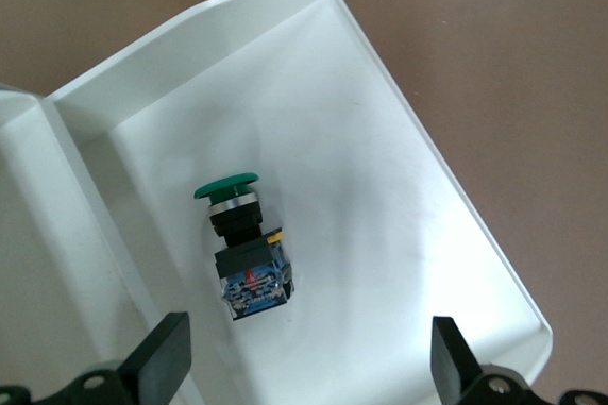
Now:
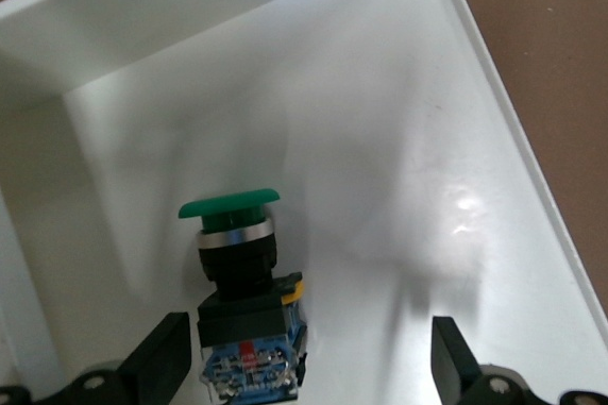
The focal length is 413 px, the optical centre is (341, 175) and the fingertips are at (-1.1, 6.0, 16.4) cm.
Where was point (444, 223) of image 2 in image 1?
[372, 180]
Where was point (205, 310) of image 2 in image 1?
[219, 255]
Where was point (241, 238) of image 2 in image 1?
[236, 204]
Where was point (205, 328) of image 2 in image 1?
[220, 266]
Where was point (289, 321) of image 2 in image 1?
[275, 255]
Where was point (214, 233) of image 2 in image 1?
[217, 203]
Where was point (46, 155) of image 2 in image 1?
[102, 174]
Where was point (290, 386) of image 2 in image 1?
[281, 296]
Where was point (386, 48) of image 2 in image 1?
[316, 70]
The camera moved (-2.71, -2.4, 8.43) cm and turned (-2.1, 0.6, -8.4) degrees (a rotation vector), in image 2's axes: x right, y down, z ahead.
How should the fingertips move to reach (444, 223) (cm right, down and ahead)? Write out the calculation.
In image 1: (372, 180)
Lens distortion: small
Without the rotation = (372, 180) rotated by (2.1, -0.6, 8.4) degrees = (368, 169)
Shift in x = 368 - 444 = -76 px
Pixels from centre = 368 - 341 = 27 px
Depth = (focal length * move right - pixels from centre * move ahead) / shift = (413 * (-2.71) - 27 * 8.43) / (-76) = (-1119.23 - 227.61) / (-76) = -1346.84 / (-76) = 17.7 cm
Right of the camera = (x - centre x) * depth / focal length = (444 - 341) * 17.7 / 413 = 4.4 cm
Down from the camera = (y - centre y) * depth / focal length = (223 - 175) * 17.7 / 413 = 2.1 cm
Offset = (right, down, depth) - fingertips = (4.4, 2.1, 17.7) - (-1.1, 6.0, 16.4) = (5.5, -3.9, 1.3) cm
Would the fingertips close on that exact spot? no
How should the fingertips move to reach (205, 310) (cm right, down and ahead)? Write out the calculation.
In image 1: (219, 255)
Lens distortion: small
Without the rotation = (219, 255) rotated by (2.1, -0.6, 8.4) degrees = (206, 221)
Shift in y = 221 - 310 = -89 px
Pixels from centre = 221 - 175 = 46 px
Depth = (focal length * move down - pixels from centre * move ahead) / shift = (413 * (-2.4) - 46 * 8.43) / (-89) = (-991.2 - 387.78) / (-89) = -1378.98 / (-89) = 15.5 cm
Right of the camera = (x - centre x) * depth / focal length = (205 - 341) * 15.5 / 413 = -5.1 cm
Down from the camera = (y - centre y) * depth / focal length = (310 - 175) * 15.5 / 413 = 5.1 cm
Offset = (right, down, depth) - fingertips = (-5.1, 5.1, 15.5) - (-1.1, 6.0, 16.4) = (-4.0, -0.9, -0.9) cm
Would the fingertips close on that exact spot? maybe
